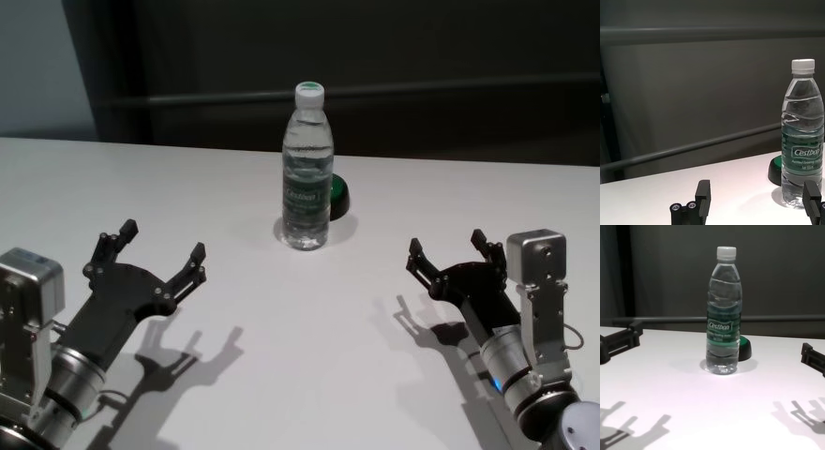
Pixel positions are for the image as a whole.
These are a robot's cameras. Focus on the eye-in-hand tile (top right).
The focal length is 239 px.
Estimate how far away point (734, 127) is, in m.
1.034
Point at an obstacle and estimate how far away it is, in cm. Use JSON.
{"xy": [802, 144], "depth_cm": 34.1}
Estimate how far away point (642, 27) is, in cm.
60.3
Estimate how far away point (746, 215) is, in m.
0.366
